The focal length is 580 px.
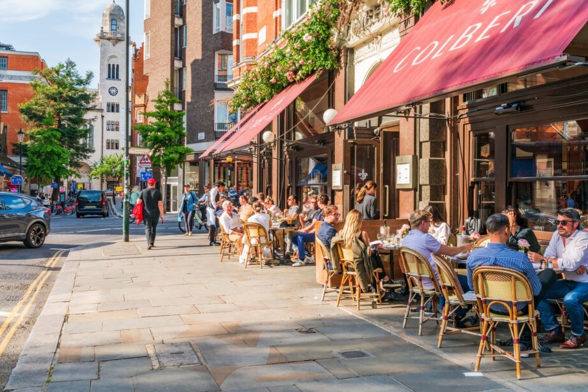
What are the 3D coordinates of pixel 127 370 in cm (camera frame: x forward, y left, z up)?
(502, 143, -151)

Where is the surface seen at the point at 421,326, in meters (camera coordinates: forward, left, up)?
(6.33, -1.40, -1.43)

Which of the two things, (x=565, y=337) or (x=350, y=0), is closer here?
(x=565, y=337)

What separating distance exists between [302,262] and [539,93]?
6.10 metres

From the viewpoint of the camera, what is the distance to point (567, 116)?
23.9 feet

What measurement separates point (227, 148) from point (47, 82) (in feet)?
168

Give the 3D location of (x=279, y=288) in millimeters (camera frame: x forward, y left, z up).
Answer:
(9183, 228, -1468)

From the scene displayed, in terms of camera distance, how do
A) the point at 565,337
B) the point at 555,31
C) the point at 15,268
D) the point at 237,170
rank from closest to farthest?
the point at 555,31 < the point at 565,337 < the point at 15,268 < the point at 237,170

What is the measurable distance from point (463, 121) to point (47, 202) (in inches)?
1400

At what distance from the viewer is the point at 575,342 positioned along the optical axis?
19.0 ft

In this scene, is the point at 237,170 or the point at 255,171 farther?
the point at 237,170

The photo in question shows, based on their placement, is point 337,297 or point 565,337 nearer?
point 565,337

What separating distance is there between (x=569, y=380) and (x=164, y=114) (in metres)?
31.0

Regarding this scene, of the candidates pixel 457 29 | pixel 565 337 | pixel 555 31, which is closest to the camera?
pixel 555 31

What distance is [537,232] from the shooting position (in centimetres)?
789

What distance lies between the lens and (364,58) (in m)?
13.0

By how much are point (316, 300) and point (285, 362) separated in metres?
2.96

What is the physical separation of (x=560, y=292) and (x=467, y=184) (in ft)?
12.0

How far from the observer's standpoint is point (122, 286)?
944 centimetres

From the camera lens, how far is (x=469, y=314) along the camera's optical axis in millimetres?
7442

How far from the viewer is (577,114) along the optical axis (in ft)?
23.4

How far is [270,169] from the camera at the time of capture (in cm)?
1994

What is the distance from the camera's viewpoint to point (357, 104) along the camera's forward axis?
8492mm
